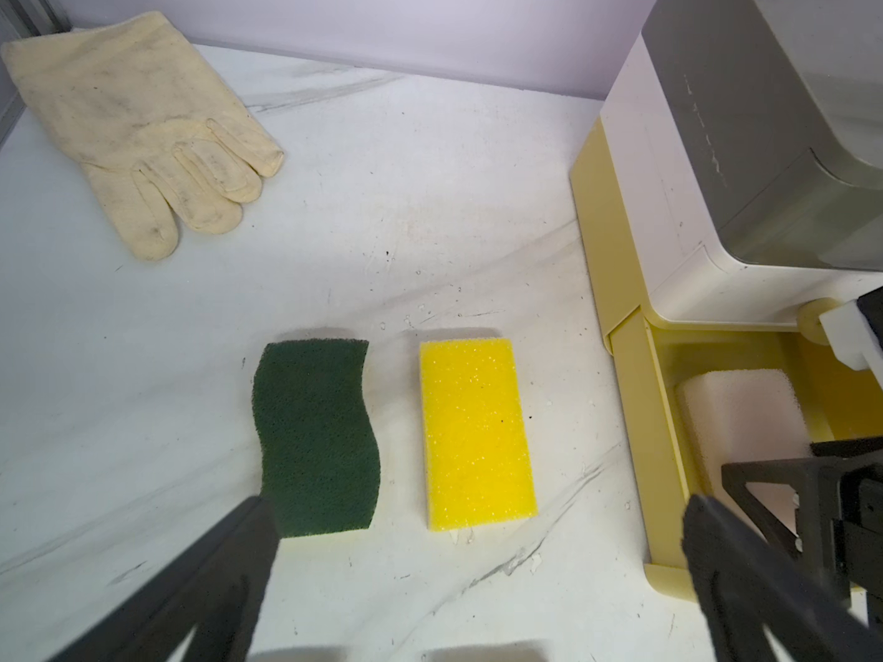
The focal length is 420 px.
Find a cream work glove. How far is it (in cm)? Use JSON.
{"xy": [148, 122], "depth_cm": 35.3}
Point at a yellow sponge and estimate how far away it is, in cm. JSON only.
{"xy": [476, 432], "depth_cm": 28.3}
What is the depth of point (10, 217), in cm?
30.6
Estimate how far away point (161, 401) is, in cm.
27.2
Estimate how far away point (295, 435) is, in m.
0.258
